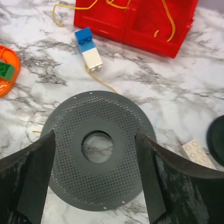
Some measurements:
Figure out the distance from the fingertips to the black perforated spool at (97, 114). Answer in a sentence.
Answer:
The distance from the fingertips to the black perforated spool at (97, 114) is 173 mm.
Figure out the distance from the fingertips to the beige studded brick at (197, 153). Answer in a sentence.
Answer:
The distance from the fingertips to the beige studded brick at (197, 153) is 277 mm.
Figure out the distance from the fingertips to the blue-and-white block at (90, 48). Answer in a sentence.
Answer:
The distance from the fingertips to the blue-and-white block at (90, 48) is 286 mm.
